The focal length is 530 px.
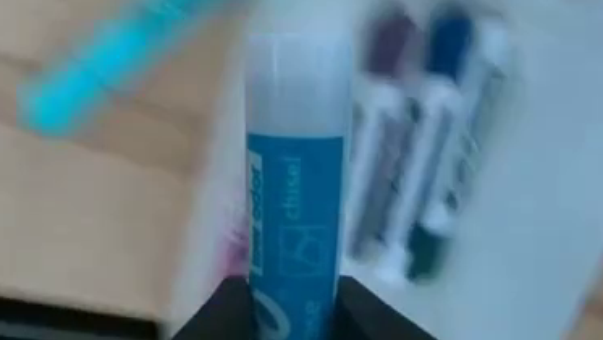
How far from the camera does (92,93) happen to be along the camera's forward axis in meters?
0.18

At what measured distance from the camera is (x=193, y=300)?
232 mm

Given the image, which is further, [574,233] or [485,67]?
[485,67]

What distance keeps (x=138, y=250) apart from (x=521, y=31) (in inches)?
7.23

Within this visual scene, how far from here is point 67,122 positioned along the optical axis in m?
0.19

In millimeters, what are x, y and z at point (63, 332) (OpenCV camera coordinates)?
(-104, 71, 216)

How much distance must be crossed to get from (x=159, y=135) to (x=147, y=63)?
0.03 meters

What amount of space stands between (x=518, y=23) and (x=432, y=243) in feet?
0.33

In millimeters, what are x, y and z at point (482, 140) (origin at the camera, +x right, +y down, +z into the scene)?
(80, -13, 246)

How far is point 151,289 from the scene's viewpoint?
228 millimetres

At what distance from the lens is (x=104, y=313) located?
223 millimetres

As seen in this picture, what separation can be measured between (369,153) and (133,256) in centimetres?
11.2

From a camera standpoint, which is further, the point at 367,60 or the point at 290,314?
the point at 367,60

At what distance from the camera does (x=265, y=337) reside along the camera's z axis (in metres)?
0.09

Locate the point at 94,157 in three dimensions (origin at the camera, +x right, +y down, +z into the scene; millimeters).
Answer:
(-82, -5, 201)

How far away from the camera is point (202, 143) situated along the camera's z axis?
8.49 inches

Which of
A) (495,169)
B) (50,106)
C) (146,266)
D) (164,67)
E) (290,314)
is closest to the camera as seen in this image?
(290,314)

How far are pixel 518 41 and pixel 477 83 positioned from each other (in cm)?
2.2

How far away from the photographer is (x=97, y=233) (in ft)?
0.69

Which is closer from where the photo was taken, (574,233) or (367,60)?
(574,233)

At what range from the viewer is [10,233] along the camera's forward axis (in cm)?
19.7

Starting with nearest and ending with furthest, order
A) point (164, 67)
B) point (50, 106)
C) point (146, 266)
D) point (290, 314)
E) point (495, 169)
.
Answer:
point (290, 314) < point (50, 106) < point (164, 67) < point (146, 266) < point (495, 169)
